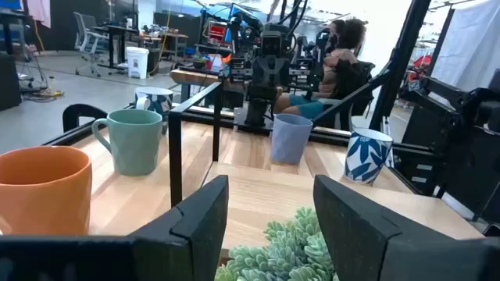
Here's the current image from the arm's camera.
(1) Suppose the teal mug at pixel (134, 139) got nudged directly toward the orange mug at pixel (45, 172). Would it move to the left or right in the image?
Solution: left
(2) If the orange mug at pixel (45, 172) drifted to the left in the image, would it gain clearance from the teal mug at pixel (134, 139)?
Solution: yes
